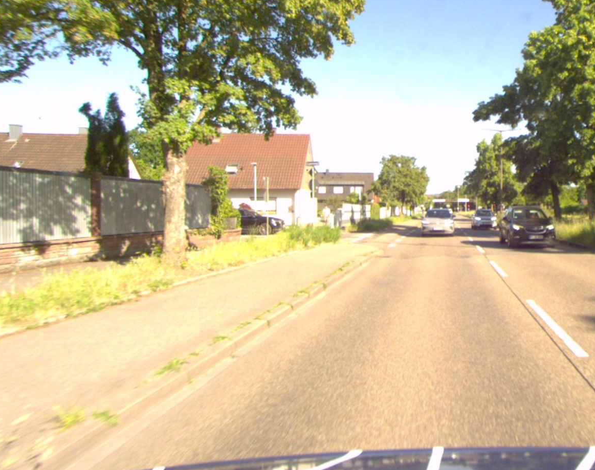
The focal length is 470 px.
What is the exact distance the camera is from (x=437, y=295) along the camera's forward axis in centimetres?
885

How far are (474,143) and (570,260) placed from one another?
51.5 meters

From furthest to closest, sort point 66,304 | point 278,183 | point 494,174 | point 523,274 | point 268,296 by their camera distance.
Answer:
point 494,174 > point 278,183 > point 523,274 > point 268,296 > point 66,304

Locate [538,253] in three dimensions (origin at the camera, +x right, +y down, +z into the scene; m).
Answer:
(8.56, 0.72, 15.02)

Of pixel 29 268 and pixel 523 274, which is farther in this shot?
pixel 29 268

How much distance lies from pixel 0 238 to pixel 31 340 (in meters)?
5.76

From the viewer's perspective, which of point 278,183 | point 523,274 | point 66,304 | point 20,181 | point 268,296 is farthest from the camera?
point 278,183

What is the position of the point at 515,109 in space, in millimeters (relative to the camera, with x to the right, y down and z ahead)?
(13163, -7631, 25586)

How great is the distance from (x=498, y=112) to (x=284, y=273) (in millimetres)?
21169

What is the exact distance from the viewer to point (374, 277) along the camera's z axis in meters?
11.8

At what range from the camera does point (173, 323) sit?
729 cm

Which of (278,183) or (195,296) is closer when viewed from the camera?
(195,296)

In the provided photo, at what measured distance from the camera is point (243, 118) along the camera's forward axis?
1014 cm

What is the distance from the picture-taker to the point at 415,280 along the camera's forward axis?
35.8 ft

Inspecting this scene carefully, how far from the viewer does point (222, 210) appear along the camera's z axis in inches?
782

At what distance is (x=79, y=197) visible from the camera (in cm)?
1350

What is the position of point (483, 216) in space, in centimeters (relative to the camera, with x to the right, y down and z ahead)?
(1475, -145, 3446)

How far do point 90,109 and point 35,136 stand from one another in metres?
33.1

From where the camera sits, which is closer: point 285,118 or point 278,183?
point 285,118

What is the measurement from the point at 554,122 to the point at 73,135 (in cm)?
3841

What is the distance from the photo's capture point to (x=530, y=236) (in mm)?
16579

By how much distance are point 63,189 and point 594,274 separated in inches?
505

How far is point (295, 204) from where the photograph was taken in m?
38.0
